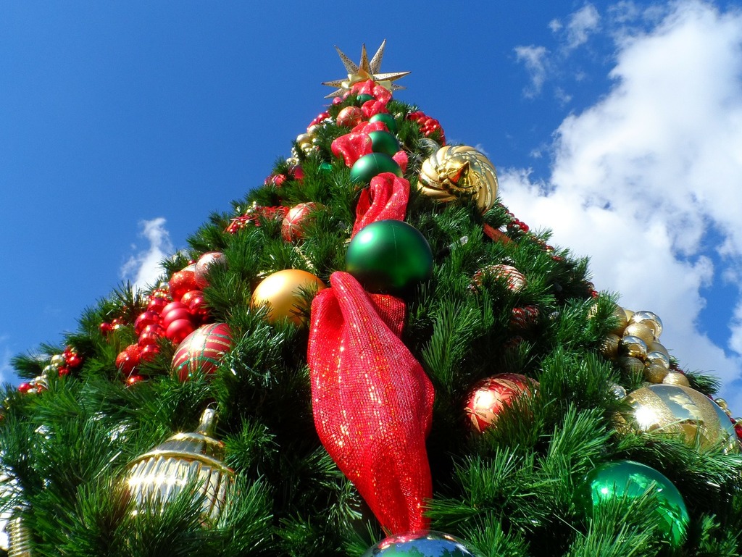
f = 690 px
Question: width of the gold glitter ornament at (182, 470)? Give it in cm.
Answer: 17.5

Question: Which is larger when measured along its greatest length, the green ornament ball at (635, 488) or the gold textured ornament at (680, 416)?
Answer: gold textured ornament

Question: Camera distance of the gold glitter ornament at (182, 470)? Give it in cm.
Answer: 120.0

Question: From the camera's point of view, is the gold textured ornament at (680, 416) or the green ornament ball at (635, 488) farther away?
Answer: gold textured ornament

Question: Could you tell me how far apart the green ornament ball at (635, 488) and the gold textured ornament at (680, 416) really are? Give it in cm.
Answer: 47.9

